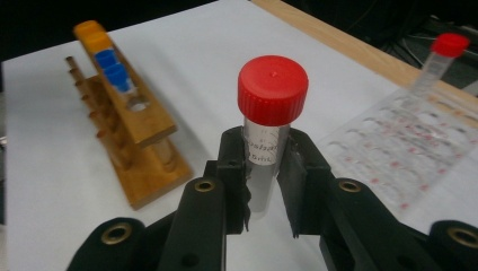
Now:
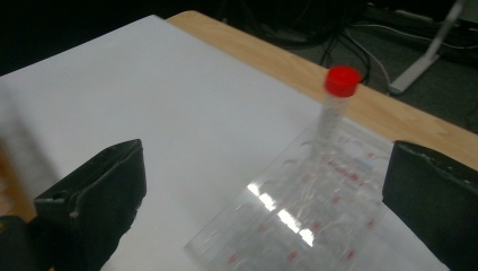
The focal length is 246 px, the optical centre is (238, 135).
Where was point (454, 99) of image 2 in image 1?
out of view
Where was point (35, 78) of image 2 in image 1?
[144, 34]
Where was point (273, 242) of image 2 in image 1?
[378, 154]
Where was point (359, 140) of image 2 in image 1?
[447, 101]
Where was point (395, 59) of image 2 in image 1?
[452, 75]
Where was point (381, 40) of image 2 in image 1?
hidden
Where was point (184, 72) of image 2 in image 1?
[271, 45]
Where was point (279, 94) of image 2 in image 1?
[357, 72]
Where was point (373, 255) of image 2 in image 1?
[441, 201]
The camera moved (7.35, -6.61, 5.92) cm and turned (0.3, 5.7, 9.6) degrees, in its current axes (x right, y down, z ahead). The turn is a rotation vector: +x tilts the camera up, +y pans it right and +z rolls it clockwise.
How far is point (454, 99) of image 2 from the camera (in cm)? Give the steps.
Same point in image 1: out of view, so can't triangulate
Estimated depth ≈ 117.1 cm
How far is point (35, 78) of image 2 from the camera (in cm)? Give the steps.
Same point in image 1: (144, 34)
Lens distortion: small
Without the rotation = (144, 34) rotated by (-0.3, -5.7, -9.6) degrees = (99, 51)
Shift in x = 99 − 35 = 64 px
Pixels from centre = 99 − 238 = -139 px
Depth = (focal length × move right − pixels from centre × move ahead) / shift = (246 × 7.35 − (-139) × 5.92) / 64 = (1808.1 − (-822.88)) / 64 = 2630.98 / 64 = 41.1 cm
